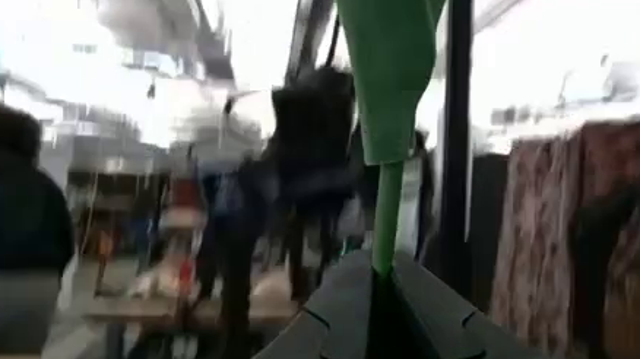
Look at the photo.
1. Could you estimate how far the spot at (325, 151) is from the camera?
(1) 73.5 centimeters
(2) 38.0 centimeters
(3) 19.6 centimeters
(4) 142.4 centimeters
2
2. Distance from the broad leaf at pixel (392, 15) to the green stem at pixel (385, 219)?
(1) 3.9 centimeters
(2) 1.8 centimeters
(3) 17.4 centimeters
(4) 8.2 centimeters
1
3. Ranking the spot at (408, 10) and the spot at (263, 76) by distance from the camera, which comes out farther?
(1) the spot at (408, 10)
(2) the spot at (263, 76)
2
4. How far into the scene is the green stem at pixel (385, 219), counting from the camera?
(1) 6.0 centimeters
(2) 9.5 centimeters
2
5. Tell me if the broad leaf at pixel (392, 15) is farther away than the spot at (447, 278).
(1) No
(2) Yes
1
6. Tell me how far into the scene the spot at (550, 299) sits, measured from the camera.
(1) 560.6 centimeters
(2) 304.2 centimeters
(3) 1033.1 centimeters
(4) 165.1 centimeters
2
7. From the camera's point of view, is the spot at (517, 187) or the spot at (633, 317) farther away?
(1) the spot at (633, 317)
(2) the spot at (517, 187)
2
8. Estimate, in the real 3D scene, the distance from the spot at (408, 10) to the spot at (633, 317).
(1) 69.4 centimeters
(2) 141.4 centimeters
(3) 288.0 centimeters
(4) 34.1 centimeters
3
